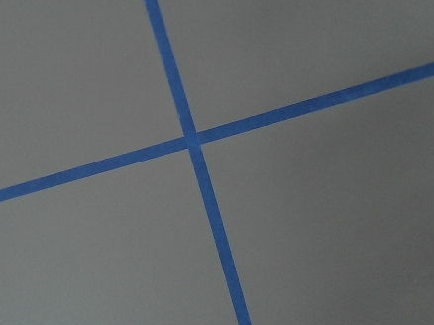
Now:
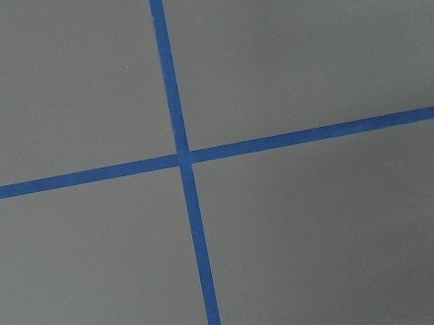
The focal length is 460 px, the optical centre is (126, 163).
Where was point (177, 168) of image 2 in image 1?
[186, 151]
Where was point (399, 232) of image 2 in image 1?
[421, 192]
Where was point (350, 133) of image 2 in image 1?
[360, 96]
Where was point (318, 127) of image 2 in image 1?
[326, 94]
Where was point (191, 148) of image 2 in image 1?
[198, 129]
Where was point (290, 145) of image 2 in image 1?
[299, 115]
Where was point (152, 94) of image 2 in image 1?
[153, 79]
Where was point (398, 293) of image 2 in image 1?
[424, 254]
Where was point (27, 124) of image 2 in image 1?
[33, 122]
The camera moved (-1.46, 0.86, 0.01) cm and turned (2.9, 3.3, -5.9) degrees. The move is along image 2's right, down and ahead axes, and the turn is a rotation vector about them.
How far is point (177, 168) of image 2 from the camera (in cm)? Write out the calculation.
Same point in image 1: (186, 151)
Lens distortion: small
With the camera's turn undone = (186, 151) rotated by (-2.9, -3.3, 5.9) degrees = (159, 179)
Disparity in x = 159 - 177 = -18 px
Pixels from centre = 159 - 126 = 33 px
Depth = (focal length · move right - pixels from centre · move ahead) / disparity = (460 · (-1.46) - 33 · 0.01) / (-18) = (-671.6 - 0.33) / (-18) = -671.93 / (-18) = 37.3 cm
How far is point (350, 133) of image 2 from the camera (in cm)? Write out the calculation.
Same point in image 1: (360, 96)
Lens distortion: small
With the camera's turn undone = (360, 96) rotated by (-2.9, -3.3, 5.9) degrees = (331, 143)
Disparity in x = 331 - 350 = -19 px
Pixels from centre = 331 - 126 = 205 px
Depth = (focal length · move right - pixels from centre · move ahead) / disparity = (460 · (-1.46) - 205 · 0.01) / (-19) = (-671.6 - 2.05) / (-19) = -673.65 / (-19) = 35.5 cm
